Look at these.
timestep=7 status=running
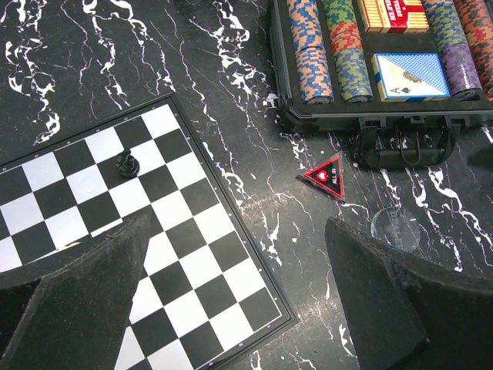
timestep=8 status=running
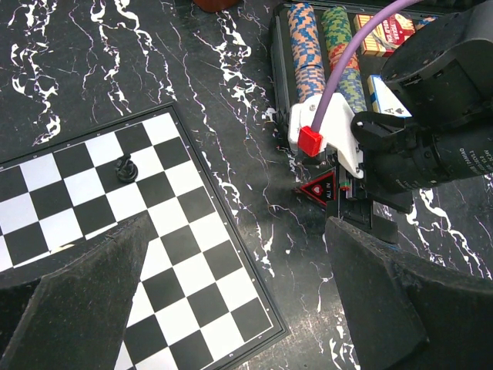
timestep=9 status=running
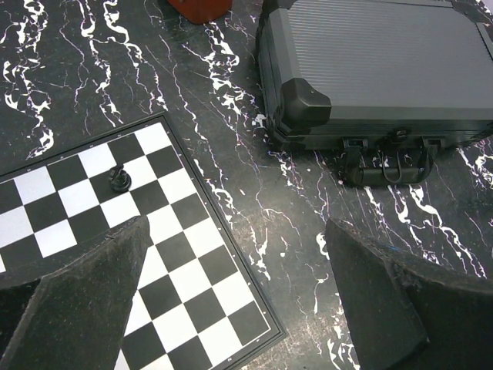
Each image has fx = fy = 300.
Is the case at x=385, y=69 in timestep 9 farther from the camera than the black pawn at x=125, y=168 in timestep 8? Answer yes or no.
Yes.
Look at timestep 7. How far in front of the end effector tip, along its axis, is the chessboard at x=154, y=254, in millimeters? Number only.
73
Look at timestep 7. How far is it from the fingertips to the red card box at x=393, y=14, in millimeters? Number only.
420
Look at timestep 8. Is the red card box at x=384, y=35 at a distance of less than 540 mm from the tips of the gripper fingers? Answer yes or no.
Yes.
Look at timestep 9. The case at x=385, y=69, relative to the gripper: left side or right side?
right
